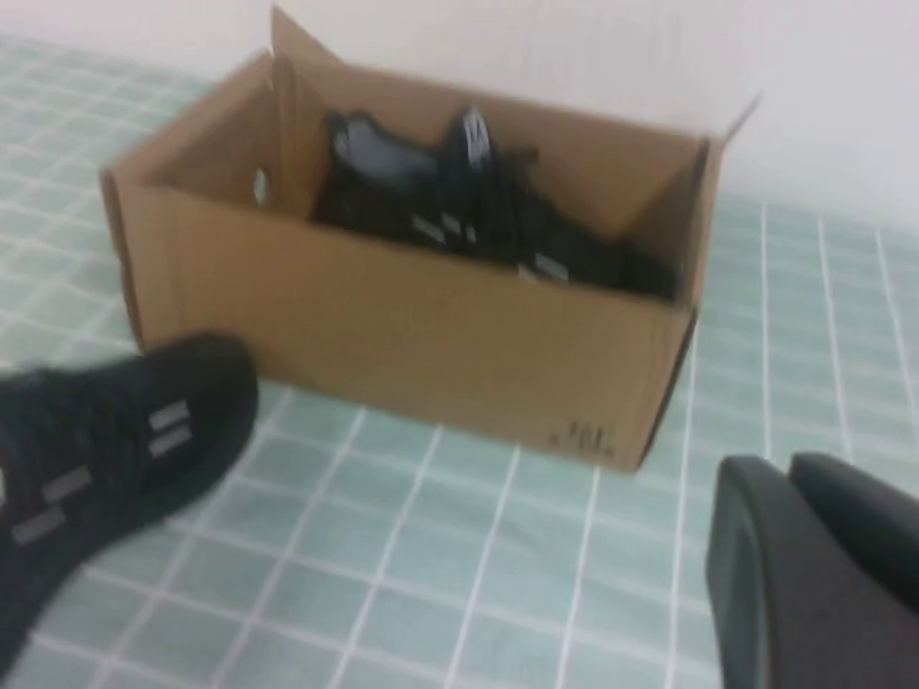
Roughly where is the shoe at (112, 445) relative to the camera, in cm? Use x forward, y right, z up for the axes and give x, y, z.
[40.4, -15.9, -3.8]

